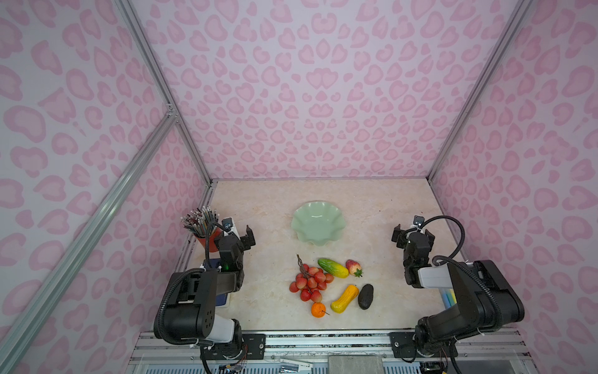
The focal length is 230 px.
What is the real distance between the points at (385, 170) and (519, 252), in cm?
63.9
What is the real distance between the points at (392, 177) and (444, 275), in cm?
77.2
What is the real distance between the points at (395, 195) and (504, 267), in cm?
50.1
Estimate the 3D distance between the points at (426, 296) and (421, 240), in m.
0.27
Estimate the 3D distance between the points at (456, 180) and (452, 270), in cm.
71.8
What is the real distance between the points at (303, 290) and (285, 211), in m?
0.39
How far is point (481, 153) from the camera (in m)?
0.93
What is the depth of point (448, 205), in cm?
114.5
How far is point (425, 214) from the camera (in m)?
1.09
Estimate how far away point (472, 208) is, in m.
0.99
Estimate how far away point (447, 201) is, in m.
1.16
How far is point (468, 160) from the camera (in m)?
0.99
